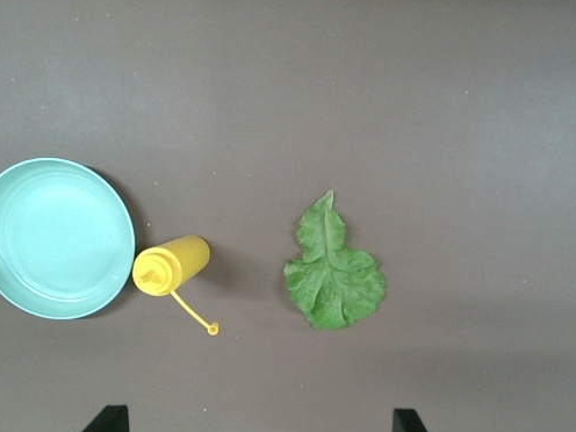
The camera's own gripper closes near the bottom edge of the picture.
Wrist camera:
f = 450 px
| the yellow squeeze bottle located at (x=166, y=265) in-plane fingertip correction | Left 10.6 centimeters, up 2.0 centimeters. |
| TCP lateral offset to the green lettuce leaf located at (x=336, y=285) | Right 6.6 centimeters. |
| distance from camera to the yellow squeeze bottle located at (x=166, y=265) | 41.9 centimeters. |
